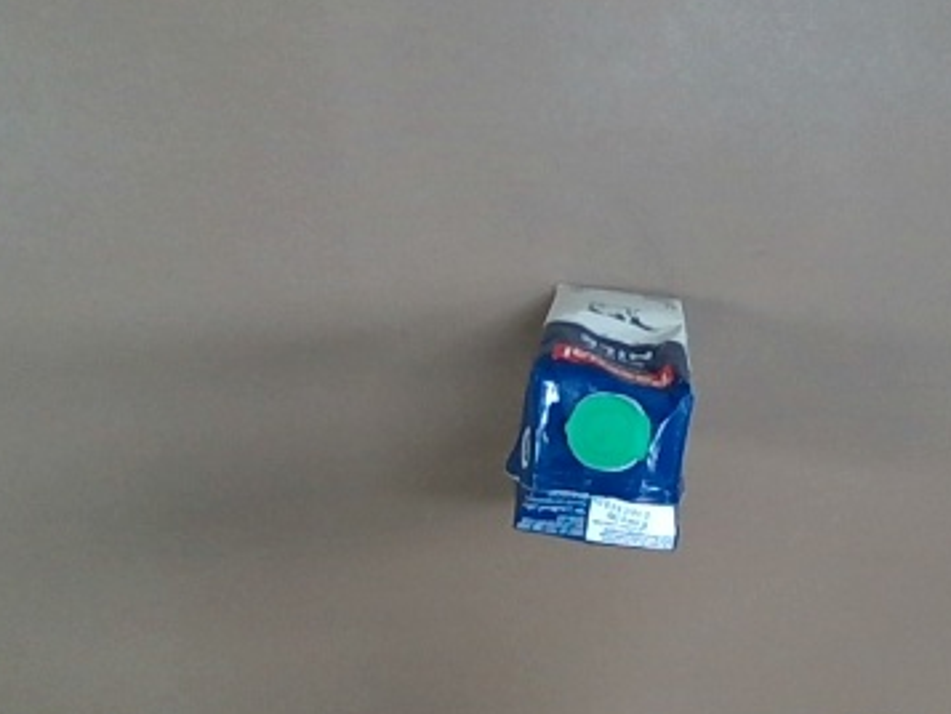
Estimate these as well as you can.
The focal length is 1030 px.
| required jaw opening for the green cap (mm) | 35 |
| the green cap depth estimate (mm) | 423 |
